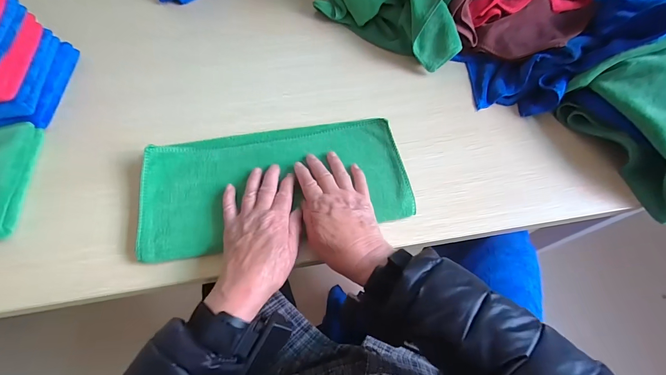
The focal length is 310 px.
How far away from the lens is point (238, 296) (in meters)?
0.29

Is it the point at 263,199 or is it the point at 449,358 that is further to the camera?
the point at 263,199

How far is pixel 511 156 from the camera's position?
437 mm

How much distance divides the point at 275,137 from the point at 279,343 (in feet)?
0.87

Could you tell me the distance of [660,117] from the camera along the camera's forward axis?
1.256ft

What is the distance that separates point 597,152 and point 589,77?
109 millimetres

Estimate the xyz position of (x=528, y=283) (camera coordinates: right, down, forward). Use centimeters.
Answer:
(31.5, 15.4, 49.1)

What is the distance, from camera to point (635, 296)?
0.75 metres

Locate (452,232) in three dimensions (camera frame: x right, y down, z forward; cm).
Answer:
(15.2, 5.8, 38.9)

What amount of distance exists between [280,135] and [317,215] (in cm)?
15.6

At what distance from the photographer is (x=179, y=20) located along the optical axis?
57.1 cm

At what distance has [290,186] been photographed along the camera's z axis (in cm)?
37.7

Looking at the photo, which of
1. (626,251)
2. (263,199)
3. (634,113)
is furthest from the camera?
(626,251)

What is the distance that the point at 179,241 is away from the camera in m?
0.36

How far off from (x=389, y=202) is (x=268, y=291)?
0.589ft

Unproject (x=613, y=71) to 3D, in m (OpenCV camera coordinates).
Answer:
(0.384, -0.159, 0.418)

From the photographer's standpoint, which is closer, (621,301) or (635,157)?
(635,157)

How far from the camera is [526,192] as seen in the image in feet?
1.37

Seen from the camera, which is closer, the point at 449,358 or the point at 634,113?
the point at 449,358

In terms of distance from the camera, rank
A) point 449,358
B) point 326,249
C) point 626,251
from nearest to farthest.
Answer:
point 449,358
point 326,249
point 626,251

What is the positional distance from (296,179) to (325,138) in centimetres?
8.6

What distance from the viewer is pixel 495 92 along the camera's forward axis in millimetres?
480

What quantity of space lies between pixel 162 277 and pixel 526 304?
1.699ft
